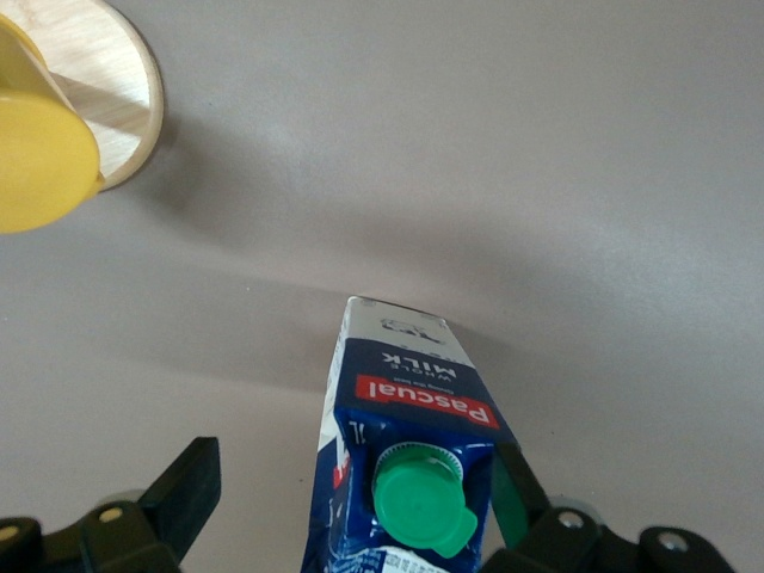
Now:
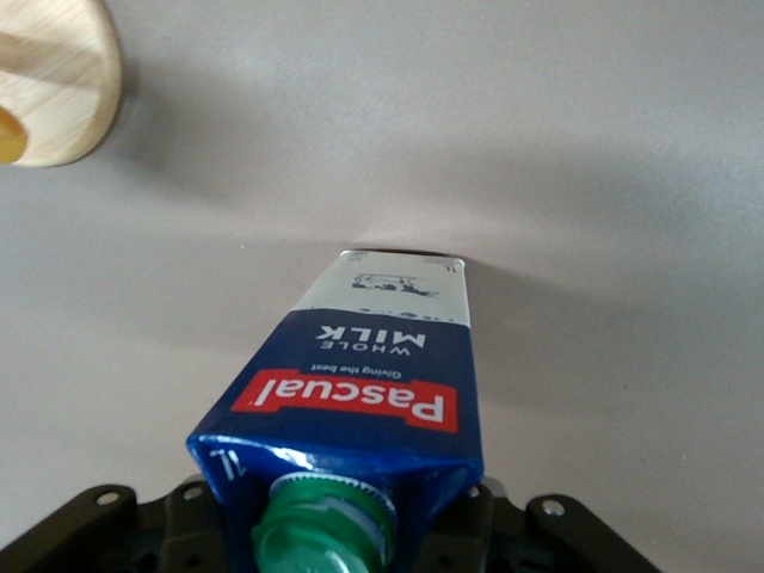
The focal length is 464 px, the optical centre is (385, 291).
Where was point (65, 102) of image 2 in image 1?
[104, 141]
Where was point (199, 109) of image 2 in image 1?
[229, 166]
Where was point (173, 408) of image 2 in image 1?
[147, 434]
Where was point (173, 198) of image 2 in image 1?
[188, 238]
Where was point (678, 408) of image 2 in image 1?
[591, 453]
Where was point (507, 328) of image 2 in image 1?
hidden
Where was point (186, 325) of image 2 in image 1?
[178, 354]
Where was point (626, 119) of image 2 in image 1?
[568, 226]
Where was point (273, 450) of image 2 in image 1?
moved
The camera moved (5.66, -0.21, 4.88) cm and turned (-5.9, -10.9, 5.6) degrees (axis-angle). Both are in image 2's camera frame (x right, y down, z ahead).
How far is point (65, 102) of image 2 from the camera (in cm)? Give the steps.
Match in image 1: (104, 141)
Lens distortion: small
Corrected for the turn = (104, 141) rotated by (5.9, 10.9, -5.6) degrees = (192, 126)
Disparity in x = 192 − 65 = 127 px
Pixels from centre = 192 − 385 = -193 px
Depth = (focal length × move right − pixels from centre × move ahead) ÷ disparity = (464 × 5.66 − (-193) × 4.88) ÷ 127 = (2626.24 − (-941.84)) ÷ 127 = 3568.08 ÷ 127 = 28.1 cm
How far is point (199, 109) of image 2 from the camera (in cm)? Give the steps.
Match in image 1: (229, 166)
Lens distortion: small
Corrected for the turn = (229, 166) rotated by (5.9, 10.9, -5.6) degrees = (306, 132)
Disparity in x = 306 − 199 = 107 px
Pixels from centre = 306 − 385 = -79 px
Depth = (focal length × move right − pixels from centre × move ahead) ÷ disparity = (464 × 5.66 − (-79) × 4.88) ÷ 107 = (2626.24 − (-385.52)) ÷ 107 = 3011.76 ÷ 107 = 28.1 cm
